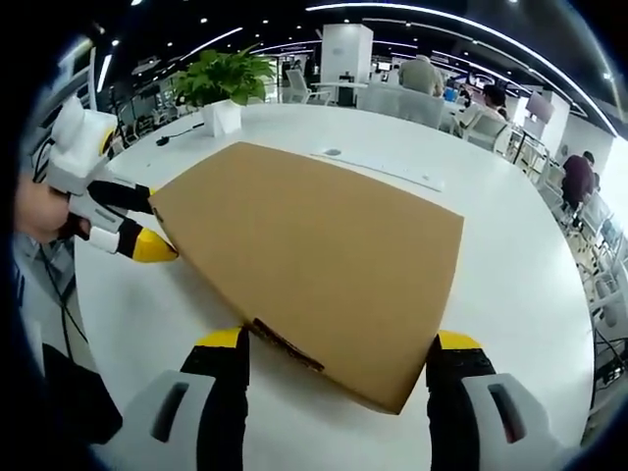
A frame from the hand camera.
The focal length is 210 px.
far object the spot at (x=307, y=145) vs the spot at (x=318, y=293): The spot at (x=307, y=145)
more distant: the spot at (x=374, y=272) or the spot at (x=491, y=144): The spot at (x=491, y=144)
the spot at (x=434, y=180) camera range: 39.1 cm
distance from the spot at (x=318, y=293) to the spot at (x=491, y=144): 256.3 cm
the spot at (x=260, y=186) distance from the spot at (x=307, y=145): 36.7 cm
